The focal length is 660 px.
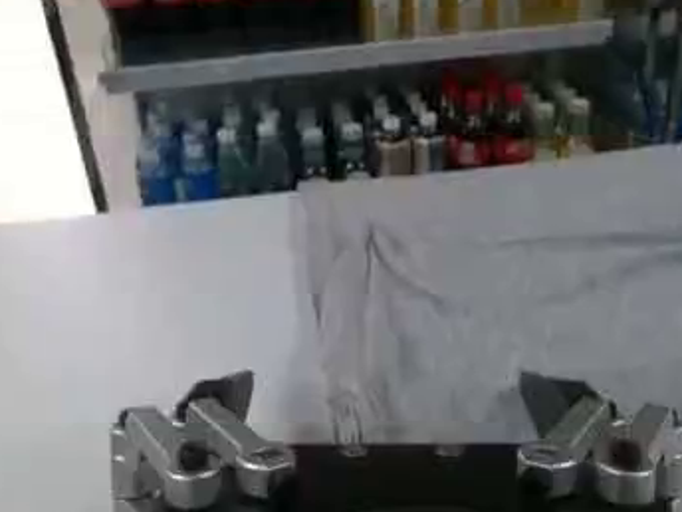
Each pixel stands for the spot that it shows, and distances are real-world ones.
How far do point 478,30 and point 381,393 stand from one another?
1002 mm

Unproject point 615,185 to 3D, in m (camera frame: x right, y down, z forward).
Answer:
(0.167, -0.043, 0.394)

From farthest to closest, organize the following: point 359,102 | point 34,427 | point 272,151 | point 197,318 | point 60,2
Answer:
point 359,102 > point 272,151 > point 60,2 > point 197,318 > point 34,427

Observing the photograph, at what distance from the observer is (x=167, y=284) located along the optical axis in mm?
335

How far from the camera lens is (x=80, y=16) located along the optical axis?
100.4 cm

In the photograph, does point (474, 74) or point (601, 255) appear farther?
point (474, 74)

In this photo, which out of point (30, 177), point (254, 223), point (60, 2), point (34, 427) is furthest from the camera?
point (30, 177)

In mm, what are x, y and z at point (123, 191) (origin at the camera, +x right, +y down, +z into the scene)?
(-406, -121, 1222)

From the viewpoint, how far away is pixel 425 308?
30.0cm

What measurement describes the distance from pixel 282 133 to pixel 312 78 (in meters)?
0.162

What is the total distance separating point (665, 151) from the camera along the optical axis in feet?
1.412

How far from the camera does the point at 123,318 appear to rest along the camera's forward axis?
0.312 meters

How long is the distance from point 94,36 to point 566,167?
879 millimetres

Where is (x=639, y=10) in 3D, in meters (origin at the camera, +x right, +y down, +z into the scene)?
(0.492, -0.404, 1.050)

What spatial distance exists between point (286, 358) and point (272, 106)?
107.1 centimetres

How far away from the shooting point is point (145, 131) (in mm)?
1314

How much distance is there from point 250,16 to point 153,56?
17.6 cm

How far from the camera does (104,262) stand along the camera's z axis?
36.2 centimetres

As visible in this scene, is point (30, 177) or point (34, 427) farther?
point (30, 177)

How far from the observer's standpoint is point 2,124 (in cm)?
171.7

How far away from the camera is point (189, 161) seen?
116.2cm

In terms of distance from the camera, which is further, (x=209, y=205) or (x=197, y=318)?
(x=209, y=205)

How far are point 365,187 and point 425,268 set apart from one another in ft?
0.345
